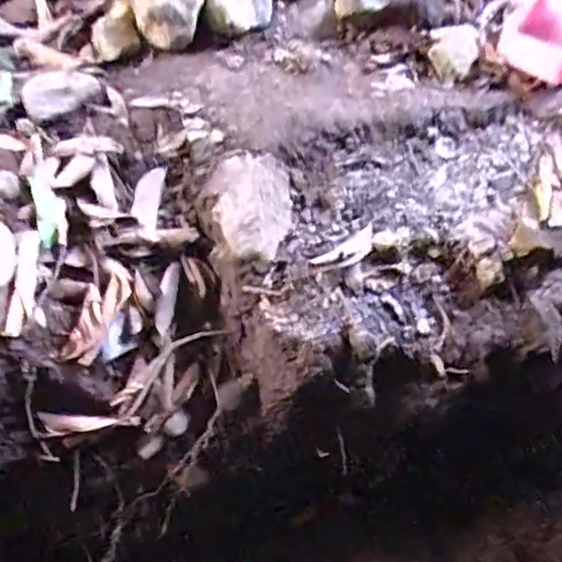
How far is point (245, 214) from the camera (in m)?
0.708
